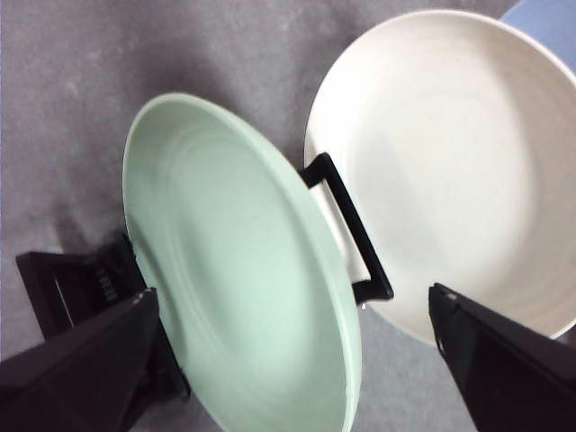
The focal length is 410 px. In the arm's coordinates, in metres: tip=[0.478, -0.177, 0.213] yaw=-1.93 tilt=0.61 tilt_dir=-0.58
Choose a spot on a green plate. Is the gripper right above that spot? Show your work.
Green plate: pixel (235, 280)
Where the gripper would land: (269, 305)
Offset right in the image: about -0.018 m
Offset up in the image: about 0.015 m
Image right, in the arm's axes = (cos(yaw), sin(yaw)) = (cos(-1.93), sin(-1.93)) = (-0.352, -0.936)
Image up, in the arm's axes = (-sin(yaw), cos(yaw)) = (0.936, -0.352)
Move = offset right * image right + offset up * image up = -0.018 * (-0.352, -0.936) + 0.015 * (0.936, -0.352) = (0.020, 0.012) m
Target = tip + move = (0.478, -0.177) + (0.020, 0.012) = (0.498, -0.165) m
Distance to move = sqrt(0.020^2 + 0.012^2) = 0.023 m
Lined up (within 0.02 m)? 0.023 >= 0.02, so no
